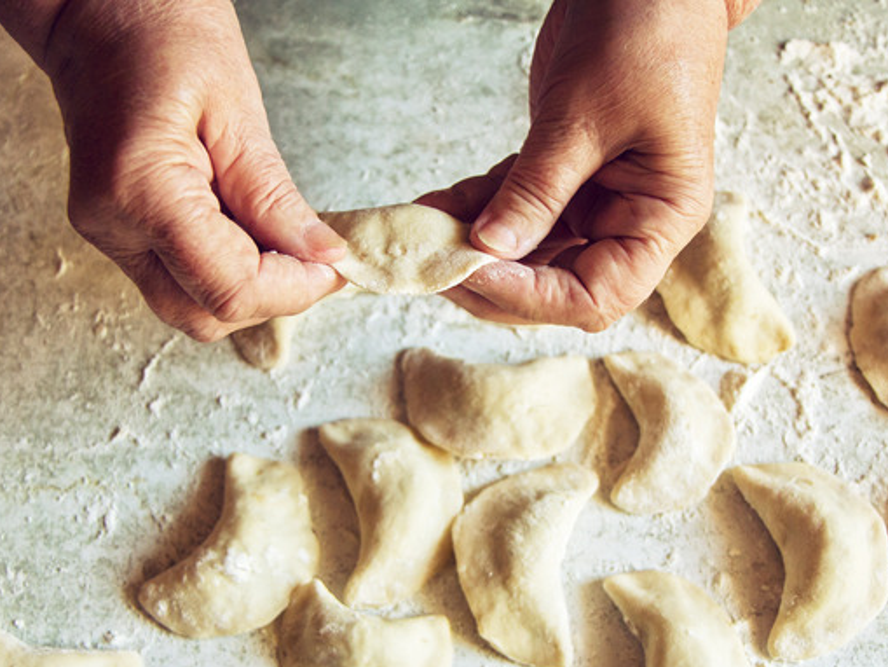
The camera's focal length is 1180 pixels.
Give your best guess for how wide the folded dough pocket at x=405, y=248 is.
33 mm.
Can you tell whether the crescent-shaped dumpling at x=522, y=561 is broader than 24 mm? (yes/no)
Yes.
Work out how long the crescent-shaped dumpling at x=522, y=561 is.
76 mm.
